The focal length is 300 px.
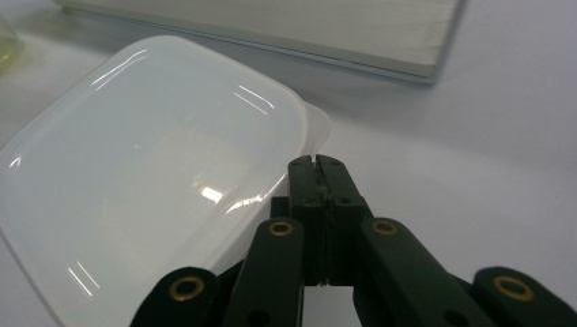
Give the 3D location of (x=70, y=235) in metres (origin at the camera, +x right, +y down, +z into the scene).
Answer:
(-0.122, 0.040, 0.164)

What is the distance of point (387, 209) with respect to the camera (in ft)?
0.513

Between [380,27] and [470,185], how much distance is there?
0.119 meters

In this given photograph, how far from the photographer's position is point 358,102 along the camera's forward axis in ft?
0.636

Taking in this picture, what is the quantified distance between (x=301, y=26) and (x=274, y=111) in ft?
0.258

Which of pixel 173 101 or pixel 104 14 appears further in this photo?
pixel 104 14

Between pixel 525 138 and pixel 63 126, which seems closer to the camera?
pixel 525 138

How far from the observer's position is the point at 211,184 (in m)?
0.168

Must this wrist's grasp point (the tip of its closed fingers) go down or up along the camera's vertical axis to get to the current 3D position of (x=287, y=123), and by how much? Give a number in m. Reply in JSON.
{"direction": "up", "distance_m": 0.030}

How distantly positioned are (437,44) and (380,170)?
0.091 m

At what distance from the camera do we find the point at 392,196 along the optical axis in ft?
0.522

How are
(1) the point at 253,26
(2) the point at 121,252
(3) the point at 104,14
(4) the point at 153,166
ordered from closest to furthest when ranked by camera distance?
(2) the point at 121,252 → (4) the point at 153,166 → (1) the point at 253,26 → (3) the point at 104,14

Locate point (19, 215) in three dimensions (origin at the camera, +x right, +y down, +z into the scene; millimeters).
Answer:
(-156, 31, 170)

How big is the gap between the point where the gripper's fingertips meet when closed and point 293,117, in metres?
0.070

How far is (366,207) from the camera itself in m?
0.081

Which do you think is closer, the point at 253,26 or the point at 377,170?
the point at 377,170

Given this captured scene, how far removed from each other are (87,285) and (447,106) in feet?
0.722

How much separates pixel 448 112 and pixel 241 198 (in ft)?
0.436

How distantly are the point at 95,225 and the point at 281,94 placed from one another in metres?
0.130

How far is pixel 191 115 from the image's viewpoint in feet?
0.621

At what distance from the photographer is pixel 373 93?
0.195 meters

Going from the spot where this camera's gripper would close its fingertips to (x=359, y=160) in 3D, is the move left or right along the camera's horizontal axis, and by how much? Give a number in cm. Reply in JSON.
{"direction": "right", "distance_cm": 3.3}

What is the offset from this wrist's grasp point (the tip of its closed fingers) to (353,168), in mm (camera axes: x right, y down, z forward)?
(29, -4, 60)

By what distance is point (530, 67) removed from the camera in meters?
0.183

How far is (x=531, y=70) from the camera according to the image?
0.182m

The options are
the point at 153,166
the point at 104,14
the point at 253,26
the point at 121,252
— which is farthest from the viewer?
the point at 104,14

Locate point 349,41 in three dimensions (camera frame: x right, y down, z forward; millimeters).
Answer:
(41, -82, 199)
